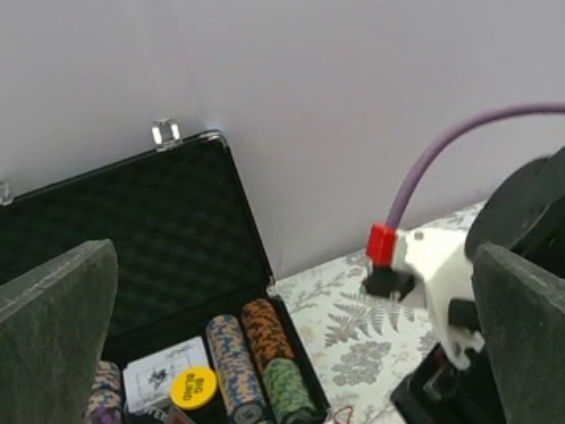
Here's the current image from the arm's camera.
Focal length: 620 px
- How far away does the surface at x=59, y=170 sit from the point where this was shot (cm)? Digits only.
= 66.9
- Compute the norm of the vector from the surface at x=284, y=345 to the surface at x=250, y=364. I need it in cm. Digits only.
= 4.0
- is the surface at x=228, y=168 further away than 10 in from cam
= Yes
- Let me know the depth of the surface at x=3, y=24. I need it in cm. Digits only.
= 58.5
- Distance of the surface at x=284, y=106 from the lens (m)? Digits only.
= 0.703
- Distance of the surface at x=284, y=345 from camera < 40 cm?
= No
